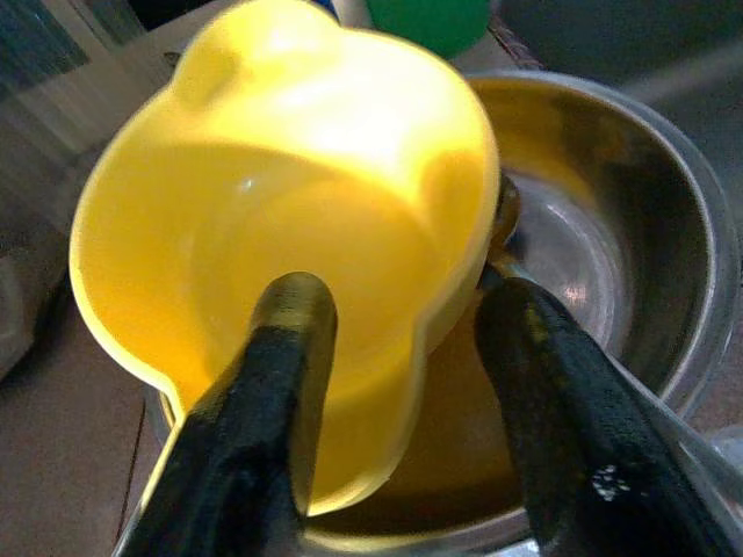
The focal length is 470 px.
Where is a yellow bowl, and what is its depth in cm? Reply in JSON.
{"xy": [305, 144], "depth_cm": 16.7}
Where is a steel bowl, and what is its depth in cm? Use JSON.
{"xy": [625, 231], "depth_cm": 14.0}
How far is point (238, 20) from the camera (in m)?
0.15
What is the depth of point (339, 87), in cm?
15.7
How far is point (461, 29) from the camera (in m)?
0.23
